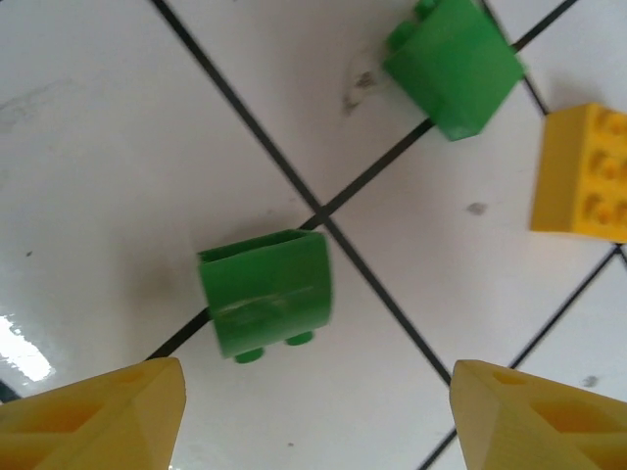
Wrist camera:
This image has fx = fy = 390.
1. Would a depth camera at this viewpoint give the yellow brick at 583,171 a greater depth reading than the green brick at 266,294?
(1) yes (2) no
1
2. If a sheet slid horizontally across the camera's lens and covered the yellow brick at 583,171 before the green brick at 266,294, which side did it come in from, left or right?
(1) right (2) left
1
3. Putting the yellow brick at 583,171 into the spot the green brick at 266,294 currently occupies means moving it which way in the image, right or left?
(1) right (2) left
2
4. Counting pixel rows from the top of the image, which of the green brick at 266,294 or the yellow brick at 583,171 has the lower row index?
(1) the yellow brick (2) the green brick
1
